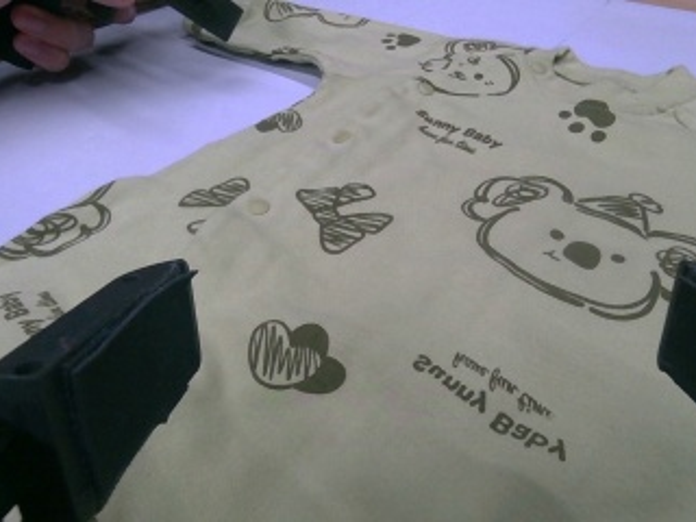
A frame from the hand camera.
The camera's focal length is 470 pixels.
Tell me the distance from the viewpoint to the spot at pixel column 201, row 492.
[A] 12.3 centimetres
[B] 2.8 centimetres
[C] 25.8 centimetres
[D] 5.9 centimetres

[A] 12.3 centimetres

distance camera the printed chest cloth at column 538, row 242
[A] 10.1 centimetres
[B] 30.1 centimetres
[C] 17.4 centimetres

[C] 17.4 centimetres

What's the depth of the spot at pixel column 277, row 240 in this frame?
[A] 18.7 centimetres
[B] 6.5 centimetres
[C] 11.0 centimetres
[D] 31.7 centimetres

[A] 18.7 centimetres

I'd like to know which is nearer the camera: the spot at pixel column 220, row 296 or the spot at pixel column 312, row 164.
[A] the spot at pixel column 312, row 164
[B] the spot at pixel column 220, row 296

[B] the spot at pixel column 220, row 296

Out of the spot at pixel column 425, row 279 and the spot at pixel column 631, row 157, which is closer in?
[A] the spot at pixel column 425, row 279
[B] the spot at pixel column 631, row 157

[A] the spot at pixel column 425, row 279

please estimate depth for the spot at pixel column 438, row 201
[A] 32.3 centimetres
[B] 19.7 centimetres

[B] 19.7 centimetres

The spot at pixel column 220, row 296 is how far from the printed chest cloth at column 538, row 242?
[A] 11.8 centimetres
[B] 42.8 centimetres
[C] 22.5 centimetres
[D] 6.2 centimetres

[A] 11.8 centimetres

